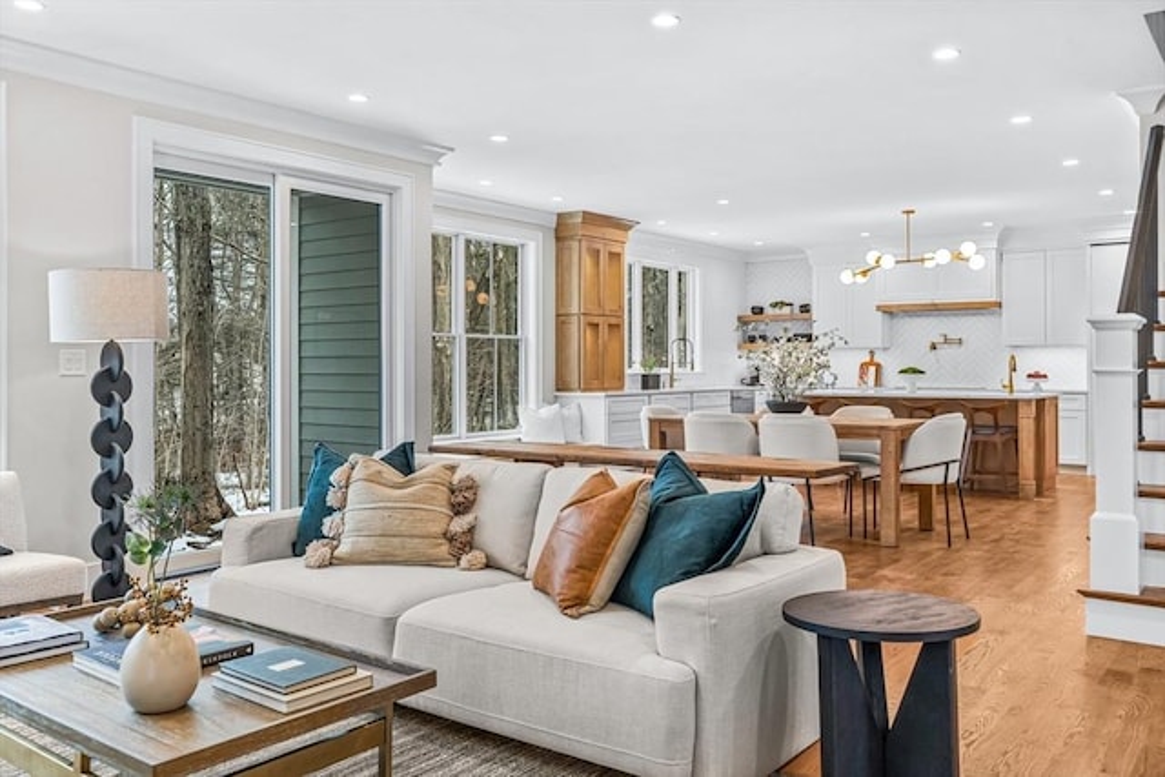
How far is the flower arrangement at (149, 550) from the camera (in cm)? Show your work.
Edge pixels: (174, 483), (127, 638)
Actual span ≈ 37.3 cm
Span in the image = √((174 − 127)² + (638 − 483)²) = 162 px
Focal length ≈ 960 px
Distance = focal length × actual span / span in the image = 960 × 37.3 / 162 = 221.0 cm
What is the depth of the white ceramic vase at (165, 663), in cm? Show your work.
Edge pixels: (160, 625), (160, 714)
Actual span ≈ 18.6 cm
Span in the image = 714 − 625 = 89 px
Distance = focal length × actual span / span in the image = 960 × 18.6 / 89 = 200.6 cm
